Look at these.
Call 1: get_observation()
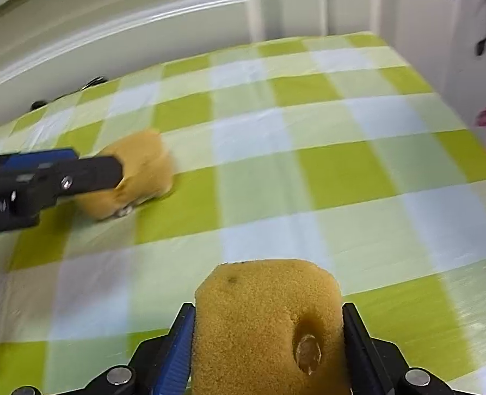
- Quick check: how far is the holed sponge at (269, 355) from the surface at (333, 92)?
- Around 247 mm, point to point.
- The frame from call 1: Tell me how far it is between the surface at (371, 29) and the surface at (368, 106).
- 216 mm
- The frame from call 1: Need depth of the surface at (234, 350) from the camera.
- 99 mm from the camera.
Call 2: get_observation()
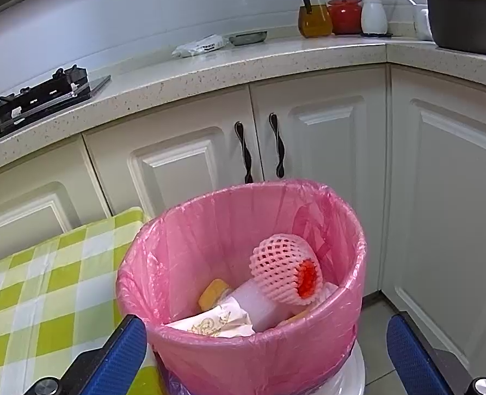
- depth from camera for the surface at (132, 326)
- Maybe 98 mm.
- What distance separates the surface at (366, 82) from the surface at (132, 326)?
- About 650 mm.
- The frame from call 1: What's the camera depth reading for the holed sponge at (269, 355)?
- It's 97 mm away.
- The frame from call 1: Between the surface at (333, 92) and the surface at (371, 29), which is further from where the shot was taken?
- The surface at (371, 29) is the farther one.
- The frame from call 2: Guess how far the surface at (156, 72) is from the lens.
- 658 mm, roughly.
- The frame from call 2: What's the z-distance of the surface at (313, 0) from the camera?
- Close to 787 mm.
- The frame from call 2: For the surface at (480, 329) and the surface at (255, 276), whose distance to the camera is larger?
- The surface at (480, 329), by depth.
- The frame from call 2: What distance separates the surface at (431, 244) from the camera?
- The depth is 646 mm.
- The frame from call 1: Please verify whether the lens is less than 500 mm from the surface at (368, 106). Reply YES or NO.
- YES
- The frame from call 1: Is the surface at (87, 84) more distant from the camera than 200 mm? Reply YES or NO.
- YES
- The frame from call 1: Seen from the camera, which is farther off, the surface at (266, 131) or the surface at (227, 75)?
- The surface at (227, 75) is further away.
